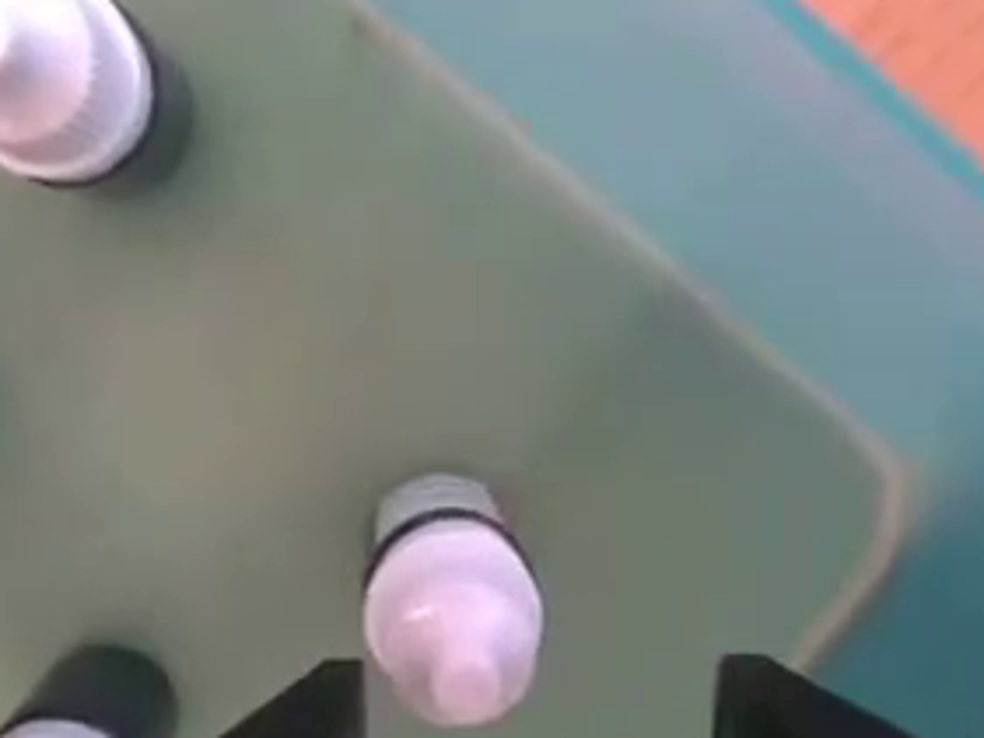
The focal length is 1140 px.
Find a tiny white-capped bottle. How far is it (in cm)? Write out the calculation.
Location: (449, 603)
Endpoints: (365, 601), (541, 601)
Apparent size = 541 - 365 = 176 px
Real size ≈ 1.6 cm
Distance = focal length · real size / apparent size = 1140 · 1.6 / 176 = 10.4 cm
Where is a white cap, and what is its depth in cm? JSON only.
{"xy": [29, 47], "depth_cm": 8.8}
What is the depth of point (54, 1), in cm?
9.0
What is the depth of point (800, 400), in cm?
14.2
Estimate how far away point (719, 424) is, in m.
0.14
